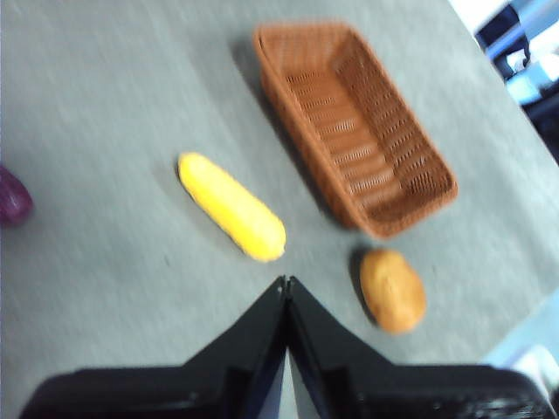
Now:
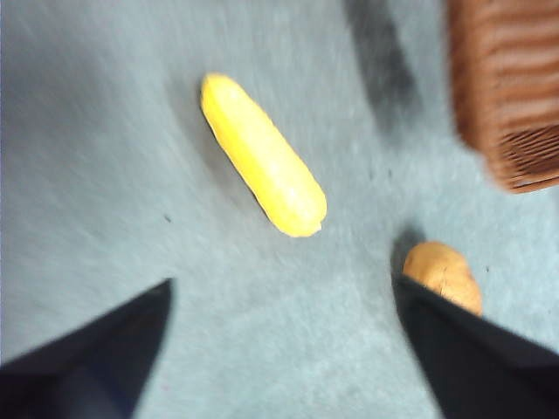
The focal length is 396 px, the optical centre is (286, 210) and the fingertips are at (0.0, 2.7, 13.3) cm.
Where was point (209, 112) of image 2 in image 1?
[186, 180]
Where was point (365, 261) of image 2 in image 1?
[328, 275]
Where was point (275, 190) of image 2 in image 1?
[244, 226]
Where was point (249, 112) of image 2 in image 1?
[215, 174]
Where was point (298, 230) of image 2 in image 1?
[266, 255]
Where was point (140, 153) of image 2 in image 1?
[140, 218]
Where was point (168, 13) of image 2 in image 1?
[146, 120]
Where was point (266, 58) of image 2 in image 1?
[222, 138]
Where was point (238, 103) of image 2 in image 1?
[207, 170]
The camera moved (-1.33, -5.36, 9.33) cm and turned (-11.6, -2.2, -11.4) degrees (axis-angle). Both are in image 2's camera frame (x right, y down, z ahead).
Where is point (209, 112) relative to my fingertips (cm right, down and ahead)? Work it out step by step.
Same point in image 1: (186, 180)
Lens distortion: small
Corrected for the turn = (186, 180) rotated by (11.6, 2.2, 11.4) degrees = (214, 79)
Shift in y = 79 - 112 = -33 px
Pixels from centre = 79 - 210 = -131 px
Depth = (focal length × move down - pixels from centre × move ahead) / shift = (396 × (-5.36) - (-131) × 9.33) / (-33) = (-2122.56 - (-1222.23)) / (-33) = -900.33 / (-33) = 27.3 cm
Right of the camera = (x - centre x) × depth / focal length = (209 - 286) × 27.3 / 396 = -5.3 cm
Down from the camera = (y - centre y) × depth / focal length = (112 - 210) × 27.3 / 396 = -6.8 cm
Offset = (right, down, depth) - fingertips = (-5.3, -6.8, 27.3) - (0.0, 2.7, 13.3) = (-5.3, -9.5, 14.0) cm
Would the fingertips close on that exact spot? no
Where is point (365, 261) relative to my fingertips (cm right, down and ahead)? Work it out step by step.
Same point in image 1: (328, 275)
Lens distortion: small
Corrected for the turn = (328, 275) rotated by (11.6, 2.2, 11.4) degrees = (337, 203)
Shift in y = 203 - 261 = -58 px
Pixels from centre = 203 - 210 = -7 px
Depth = (focal length × move down - pixels from centre × move ahead) / shift = (396 × (-5.36) - (-7) × 9.33) / (-58) = (-2122.56 - (-65.31)) / (-58) = -2057.25 / (-58) = 35.5 cm
Right of the camera = (x - centre x) × depth / focal length = (365 - 286) × 35.5 / 396 = 7.1 cm
Down from the camera = (y - centre y) × depth / focal length = (261 - 210) × 35.5 / 396 = 4.6 cm
Offset = (right, down, depth) - fingertips = (7.1, 4.6, 35.5) - (0.0, 2.7, 13.3) = (7.1, 1.9, 22.2) cm
Would the fingertips close on that exact spot? no
